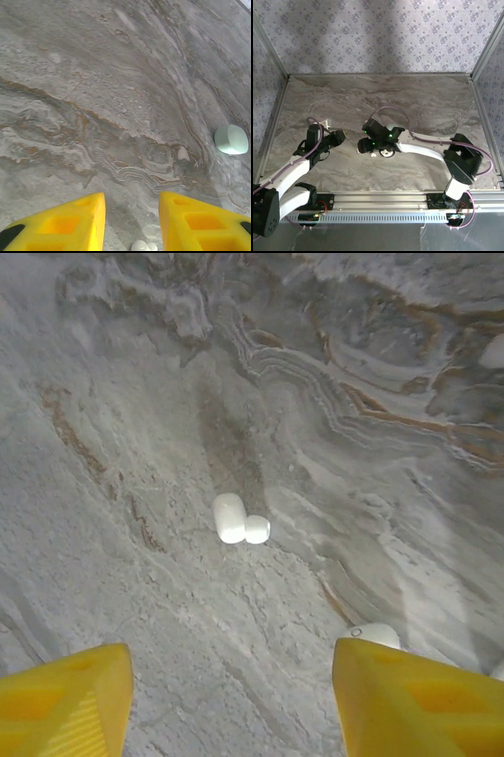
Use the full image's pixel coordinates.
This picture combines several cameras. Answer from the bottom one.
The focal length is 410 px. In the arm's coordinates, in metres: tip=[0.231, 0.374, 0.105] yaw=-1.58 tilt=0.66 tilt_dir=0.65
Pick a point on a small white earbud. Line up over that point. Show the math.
Small white earbud: at (239, 521)
Spot straight below the gripper: (319, 602)
Gap right in the picture: about -0.028 m
Gap up in the picture: about 0.034 m
Picture right, in the arm's axes = (cos(yaw), sin(yaw)) = (cos(-1.58), sin(-1.58)) = (-0.009, -1.000)
Picture up, in the arm's axes = (-sin(yaw), cos(yaw)) = (1.000, -0.009)
Move = gap right * picture right + gap up * picture up = -0.028 * (-0.009, -1.000) + 0.034 * (1.000, -0.009) = (0.034, 0.028) m
Goal = tip + move = (0.231, 0.374) + (0.034, 0.028) = (0.265, 0.402) m
Distance to move = sqrt(0.034^2 + 0.028^2) = 0.044 m
Lined up to begin with (within 0.02 m)? 0.044 >= 0.02, so no
